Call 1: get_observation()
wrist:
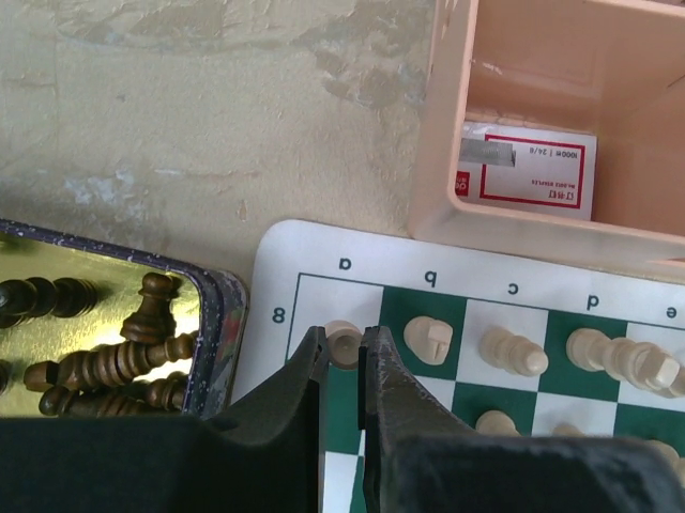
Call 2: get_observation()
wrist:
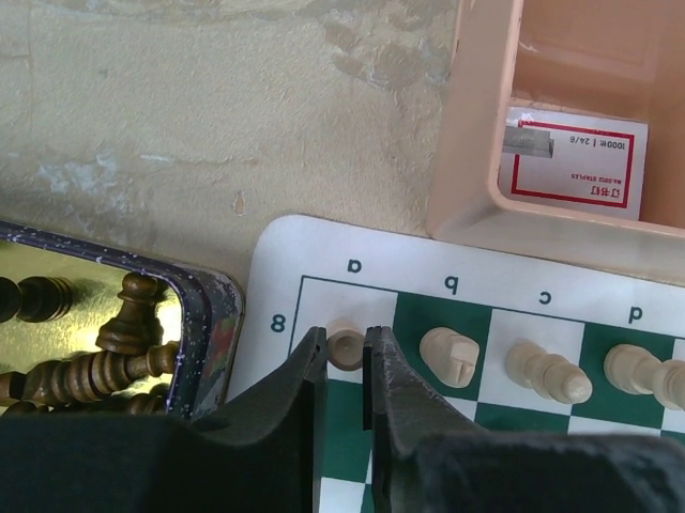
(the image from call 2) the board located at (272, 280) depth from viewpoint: 17.5 cm
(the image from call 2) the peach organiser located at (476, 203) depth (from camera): 9.7 cm
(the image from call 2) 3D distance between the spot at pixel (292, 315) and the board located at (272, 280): 1.5 cm
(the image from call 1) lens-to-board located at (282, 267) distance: 20.0 cm
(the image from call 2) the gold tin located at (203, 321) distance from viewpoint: 13.2 cm
